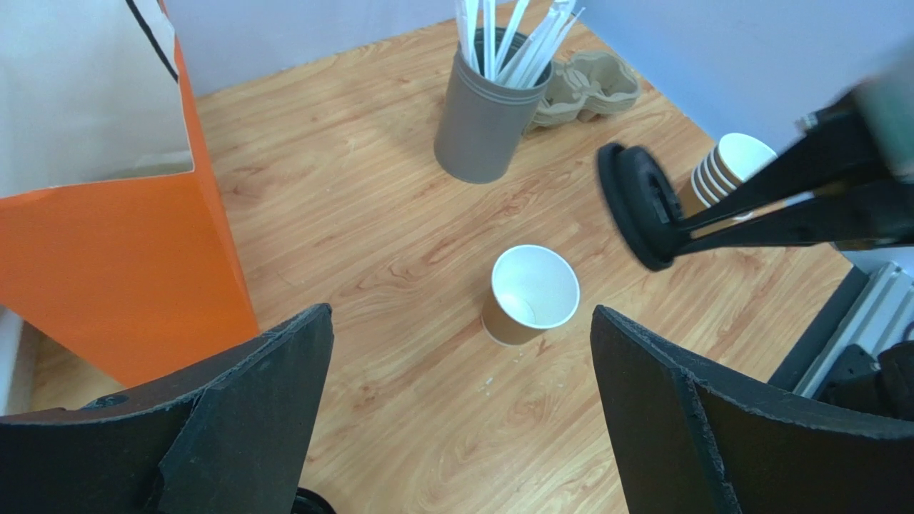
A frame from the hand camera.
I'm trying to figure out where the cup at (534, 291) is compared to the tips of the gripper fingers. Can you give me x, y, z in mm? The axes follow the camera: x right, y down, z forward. (78, 14, 358)
